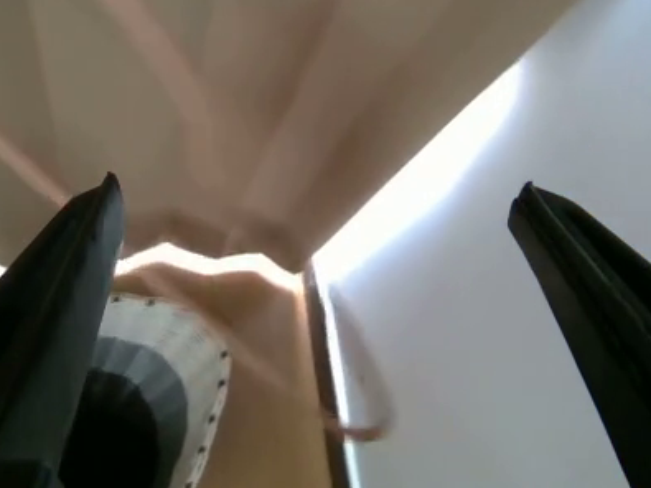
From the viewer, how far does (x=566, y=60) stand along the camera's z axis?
59.6 cm

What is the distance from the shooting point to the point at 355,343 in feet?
3.332

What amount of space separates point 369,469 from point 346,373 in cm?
17.2

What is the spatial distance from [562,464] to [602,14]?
0.488 metres

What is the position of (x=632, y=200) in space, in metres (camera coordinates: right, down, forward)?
(0.303, -0.044, 0.548)

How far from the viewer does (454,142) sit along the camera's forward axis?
0.756 metres

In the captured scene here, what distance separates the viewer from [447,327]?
0.785 m

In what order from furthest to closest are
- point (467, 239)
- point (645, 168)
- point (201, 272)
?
point (201, 272)
point (467, 239)
point (645, 168)

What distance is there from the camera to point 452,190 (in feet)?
2.501

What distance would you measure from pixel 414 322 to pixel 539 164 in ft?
1.075

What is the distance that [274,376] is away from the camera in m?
1.114

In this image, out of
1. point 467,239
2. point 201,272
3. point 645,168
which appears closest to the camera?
point 645,168

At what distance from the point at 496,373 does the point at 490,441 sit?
0.300ft

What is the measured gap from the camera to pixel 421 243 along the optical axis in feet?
2.715

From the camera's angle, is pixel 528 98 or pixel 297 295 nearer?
pixel 528 98

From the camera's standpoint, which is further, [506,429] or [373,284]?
[373,284]

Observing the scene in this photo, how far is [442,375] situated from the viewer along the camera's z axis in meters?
0.799

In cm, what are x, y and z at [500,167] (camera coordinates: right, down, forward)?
(21.8, -9.7, 68.4)

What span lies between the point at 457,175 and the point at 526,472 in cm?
38.4

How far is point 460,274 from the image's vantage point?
0.756 metres

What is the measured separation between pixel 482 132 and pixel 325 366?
592mm

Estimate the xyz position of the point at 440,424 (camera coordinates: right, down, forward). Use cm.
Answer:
(16.7, 26.3, 80.2)
